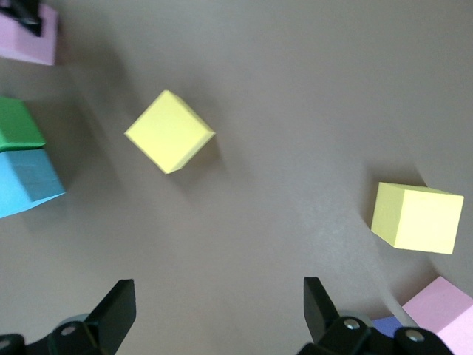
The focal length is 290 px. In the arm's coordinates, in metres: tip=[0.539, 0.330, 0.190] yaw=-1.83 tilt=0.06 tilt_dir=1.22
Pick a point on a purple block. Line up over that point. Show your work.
Purple block: at (440, 308)
Spot straight below the gripper: (236, 209)
Offset right in the image ≈ 0.234 m
Offset up in the image ≈ -0.109 m
Image right, in the arm's axes = (cos(yaw), sin(yaw)) = (cos(-1.83), sin(-1.83)) = (-0.256, -0.967)
Image up, in the arm's axes = (-sin(yaw), cos(yaw)) = (0.967, -0.256)
Move = offset right · image right + offset up · image up = 0.234 · (-0.256, -0.967) + (-0.109) · (0.967, -0.256) = (-0.165, -0.198) m
Target = tip + move = (0.539, 0.330) + (-0.165, -0.198) = (0.374, 0.132) m
Length of the move = √((-0.165)² + (-0.198)²) = 0.258 m
Lined up already (within 0.02 m)? 0.258 ≥ 0.02, so no
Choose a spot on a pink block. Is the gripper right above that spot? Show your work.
Pink block: at (20, 44)
Spot straight below the gripper: (236, 209)
Offset right in the image ≈ -0.220 m
Offset up in the image ≈ 0.185 m
Image right, in the arm's axes = (cos(yaw), sin(yaw)) = (cos(-1.83), sin(-1.83)) = (-0.256, -0.967)
Image up, in the arm's axes = (-sin(yaw), cos(yaw)) = (0.967, -0.256)
Move = offset right · image right + offset up · image up = -0.220 · (-0.256, -0.967) + 0.185 · (0.967, -0.256) = (0.235, 0.165) m
Target = tip + move = (0.539, 0.330) + (0.235, 0.165) = (0.774, 0.495) m
Length of the move = √(0.235² + 0.165²) = 0.287 m
Lined up (within 0.02 m)? 0.287 ≥ 0.02, so no
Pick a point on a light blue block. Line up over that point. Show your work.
Light blue block: at (30, 183)
Spot straight below the gripper: (236, 209)
Offset right in the image ≈ -0.225 m
Offset up in the image ≈ 0.040 m
Image right, in the arm's axes = (cos(yaw), sin(yaw)) = (cos(-1.83), sin(-1.83)) = (-0.256, -0.967)
Image up, in the arm's axes = (-sin(yaw), cos(yaw)) = (0.967, -0.256)
Move = offset right · image right + offset up · image up = -0.225 · (-0.256, -0.967) + 0.040 · (0.967, -0.256) = (0.096, 0.207) m
Target = tip + move = (0.539, 0.330) + (0.096, 0.207) = (0.635, 0.537) m
Length of the move = √(0.096² + 0.207²) = 0.228 m
Lined up already (within 0.02 m)? 0.228 ≥ 0.02, so no
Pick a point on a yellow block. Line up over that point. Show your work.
Yellow block: at (170, 132)
Spot straight below the gripper: (236, 209)
Offset right in the image ≈ -0.063 m
Offset up in the image ≈ 0.092 m
Image right, in the arm's axes = (cos(yaw), sin(yaw)) = (cos(-1.83), sin(-1.83)) = (-0.256, -0.967)
Image up, in the arm's axes = (-sin(yaw), cos(yaw)) = (0.967, -0.256)
Move = offset right · image right + offset up · image up = -0.063 · (-0.256, -0.967) + 0.092 · (0.967, -0.256) = (0.105, 0.037) m
Target = tip + move = (0.539, 0.330) + (0.105, 0.037) = (0.644, 0.367) m
Length of the move = √(0.105² + 0.037²) = 0.111 m
Lined up already (within 0.02 m)? 0.111 ≥ 0.02, so no
